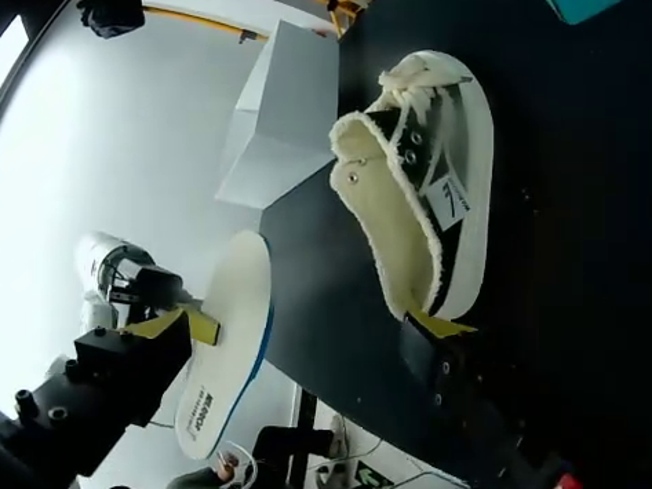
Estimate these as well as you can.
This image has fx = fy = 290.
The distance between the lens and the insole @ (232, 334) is twenty-two centimetres.
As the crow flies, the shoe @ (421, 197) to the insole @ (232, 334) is seventeen centimetres.
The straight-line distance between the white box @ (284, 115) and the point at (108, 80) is one hundred sixty-six centimetres.
